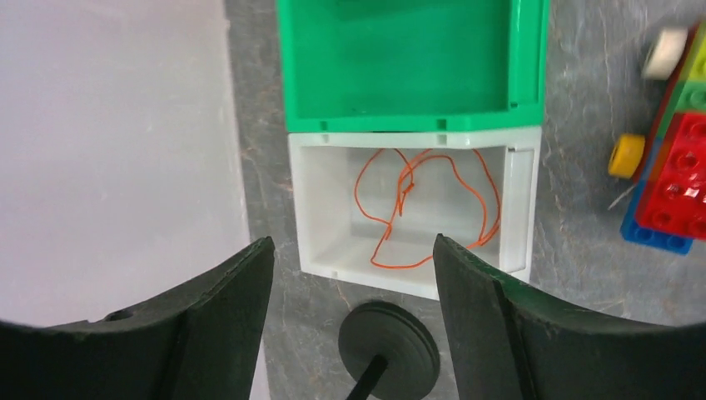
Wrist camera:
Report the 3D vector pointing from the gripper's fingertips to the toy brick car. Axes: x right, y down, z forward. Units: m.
(0.171, -0.042, 0.049)
